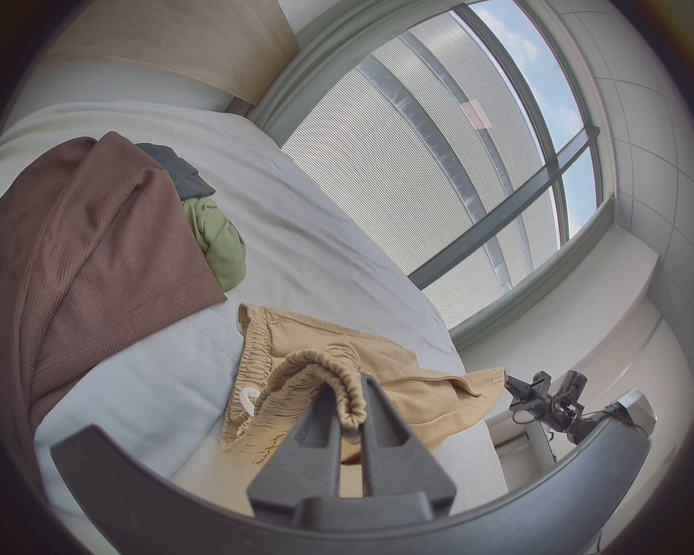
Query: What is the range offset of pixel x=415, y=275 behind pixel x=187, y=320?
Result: 52.8 inches
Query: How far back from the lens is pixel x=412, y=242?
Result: 53.0 inches
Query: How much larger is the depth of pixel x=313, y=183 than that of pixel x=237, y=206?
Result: 23.4 inches
